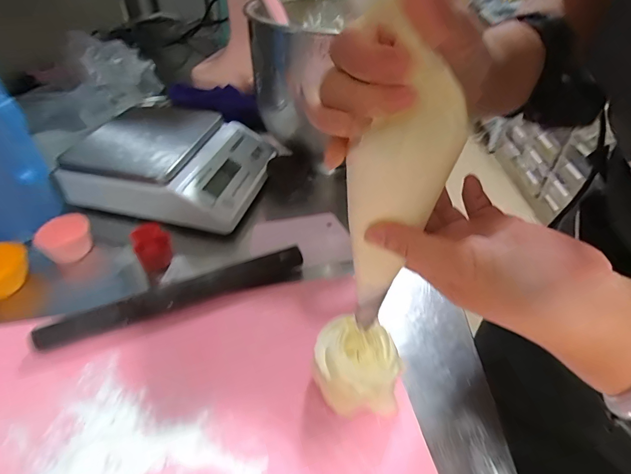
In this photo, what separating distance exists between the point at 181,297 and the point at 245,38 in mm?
610

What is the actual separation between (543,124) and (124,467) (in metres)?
0.407

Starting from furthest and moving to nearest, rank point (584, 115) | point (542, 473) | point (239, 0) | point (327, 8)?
point (239, 0) > point (327, 8) > point (542, 473) > point (584, 115)

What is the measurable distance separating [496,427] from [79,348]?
38.1 cm

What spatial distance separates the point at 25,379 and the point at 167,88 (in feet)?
2.071

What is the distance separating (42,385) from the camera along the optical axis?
33.1cm

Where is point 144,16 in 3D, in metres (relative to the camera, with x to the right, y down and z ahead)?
(-0.640, -0.825, 1.405)

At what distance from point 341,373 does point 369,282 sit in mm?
85

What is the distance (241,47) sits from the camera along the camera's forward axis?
0.779m

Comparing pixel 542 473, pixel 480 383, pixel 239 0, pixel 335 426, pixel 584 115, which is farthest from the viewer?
pixel 239 0

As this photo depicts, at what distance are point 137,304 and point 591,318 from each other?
36.6cm

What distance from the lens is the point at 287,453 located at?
28.8cm

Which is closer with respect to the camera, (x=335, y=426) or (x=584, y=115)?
(x=584, y=115)

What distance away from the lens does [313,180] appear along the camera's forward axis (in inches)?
22.98

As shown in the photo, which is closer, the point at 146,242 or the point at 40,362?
the point at 40,362

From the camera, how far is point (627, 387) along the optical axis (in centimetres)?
16.8

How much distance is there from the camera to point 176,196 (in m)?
0.454

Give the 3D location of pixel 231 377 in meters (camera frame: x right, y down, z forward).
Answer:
(-0.075, 0.125, 0.334)

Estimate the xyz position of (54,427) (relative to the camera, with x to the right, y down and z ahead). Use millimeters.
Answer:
(-213, 155, 305)

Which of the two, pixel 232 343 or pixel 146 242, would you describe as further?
pixel 146 242

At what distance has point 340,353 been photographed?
29.7 centimetres

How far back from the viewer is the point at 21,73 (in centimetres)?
78.7

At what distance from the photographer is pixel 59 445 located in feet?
0.965
